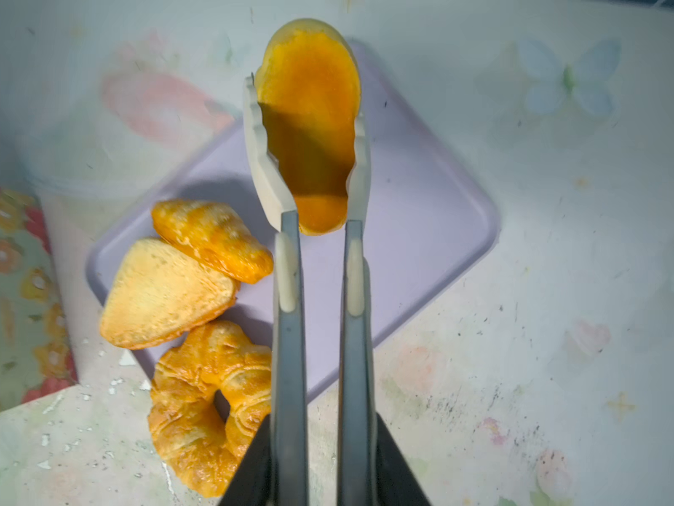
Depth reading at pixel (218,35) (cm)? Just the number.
33.1
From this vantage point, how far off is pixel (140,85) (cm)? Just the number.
32.5
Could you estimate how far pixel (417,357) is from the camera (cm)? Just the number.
29.6
